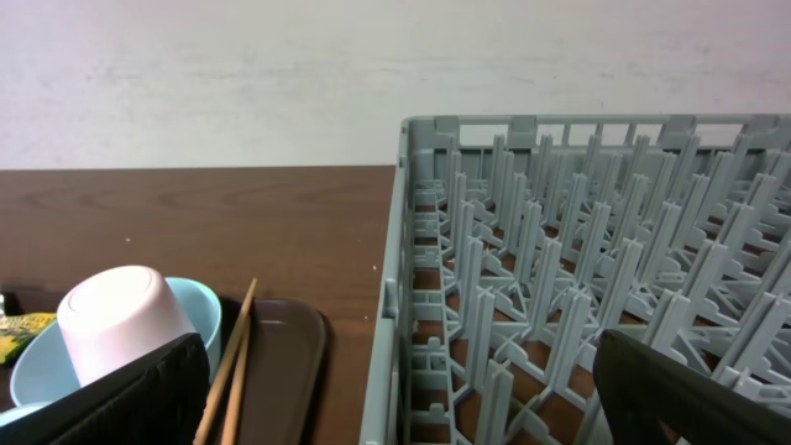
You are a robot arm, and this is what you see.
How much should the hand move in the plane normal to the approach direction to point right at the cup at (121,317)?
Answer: Move the gripper 15.6 centimetres to the left and 7.4 centimetres down.
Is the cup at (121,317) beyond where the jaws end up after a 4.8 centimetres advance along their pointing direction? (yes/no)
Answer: yes
